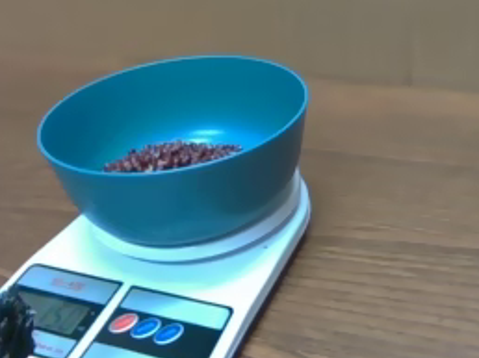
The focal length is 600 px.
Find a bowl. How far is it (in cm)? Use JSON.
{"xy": [195, 99], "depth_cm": 46.1}
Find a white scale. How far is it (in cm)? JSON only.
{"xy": [147, 310], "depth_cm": 33.3}
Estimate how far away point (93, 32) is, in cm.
78.3
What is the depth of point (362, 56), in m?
0.661
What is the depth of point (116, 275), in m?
0.359
